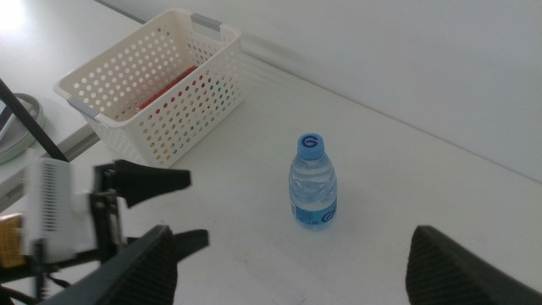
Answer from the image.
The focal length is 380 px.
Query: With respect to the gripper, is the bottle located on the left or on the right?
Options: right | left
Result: right
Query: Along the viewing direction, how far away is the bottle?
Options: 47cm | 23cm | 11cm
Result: 47cm
